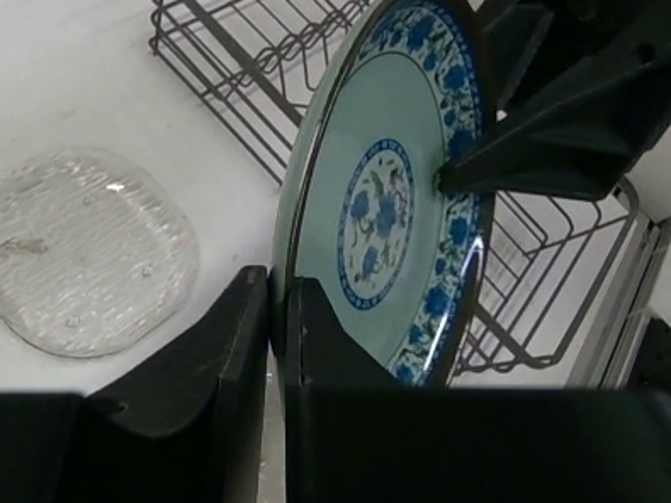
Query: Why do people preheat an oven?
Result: So that food starts cooking at the right temperature and cooks evenly.
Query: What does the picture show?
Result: A black gripper holding a floral-patterned plate above a white surface with a wire rack and a clear round object.
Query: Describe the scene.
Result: A black gripper holds a pale blue-green plate with blue floral decoration on its edge. Behind it, a dark wire rack rests on a white surface. A clear, round, textured object lies to the left.
Query: How distant is the spot at pixel (x=644, y=22) from the rack at pixel (x=257, y=4)?
Result: 47.3cm.
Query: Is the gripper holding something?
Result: Yes, it is.
